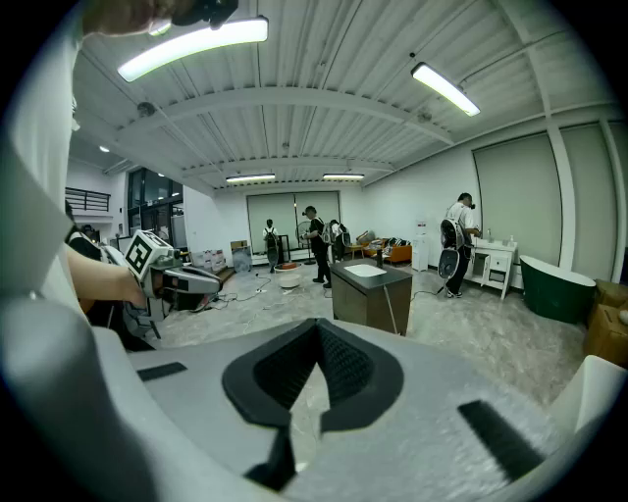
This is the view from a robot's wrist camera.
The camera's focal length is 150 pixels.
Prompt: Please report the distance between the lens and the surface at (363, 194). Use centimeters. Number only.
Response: 572.1

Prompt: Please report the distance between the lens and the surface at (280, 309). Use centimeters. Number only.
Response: 221.1

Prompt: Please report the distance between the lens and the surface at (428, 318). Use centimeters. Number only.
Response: 152.5

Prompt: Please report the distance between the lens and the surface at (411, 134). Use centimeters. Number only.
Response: 219.9

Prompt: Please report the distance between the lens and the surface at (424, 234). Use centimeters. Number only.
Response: 306.3

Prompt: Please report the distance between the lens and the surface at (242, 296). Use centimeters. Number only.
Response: 269.0

